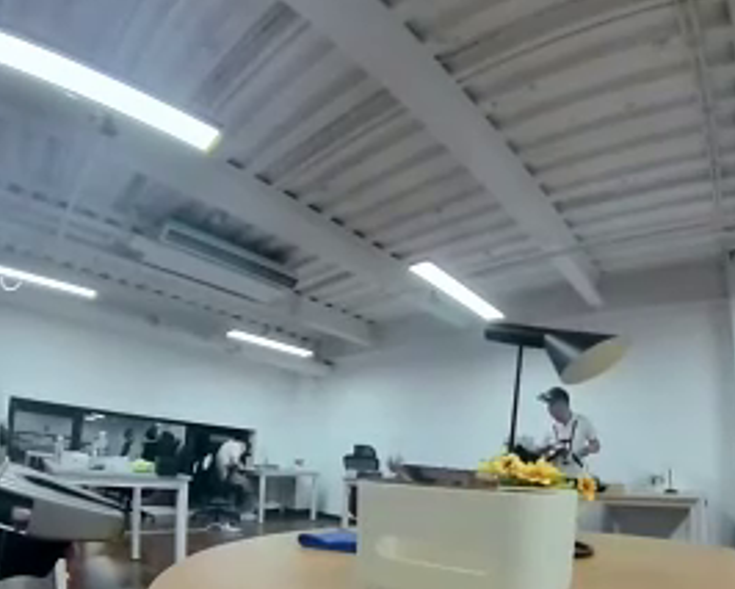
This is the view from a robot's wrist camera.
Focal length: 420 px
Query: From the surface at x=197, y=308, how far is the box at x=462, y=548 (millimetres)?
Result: Around 5830 mm.
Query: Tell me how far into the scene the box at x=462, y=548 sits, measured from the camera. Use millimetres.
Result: Somewhere near 292 mm.
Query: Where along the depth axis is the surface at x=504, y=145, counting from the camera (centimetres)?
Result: I'd estimate 262.2 cm.
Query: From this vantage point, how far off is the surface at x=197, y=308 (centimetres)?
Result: About 565.2 cm.
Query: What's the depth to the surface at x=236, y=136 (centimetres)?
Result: 298.4 cm from the camera.
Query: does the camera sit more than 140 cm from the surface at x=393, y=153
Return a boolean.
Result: True
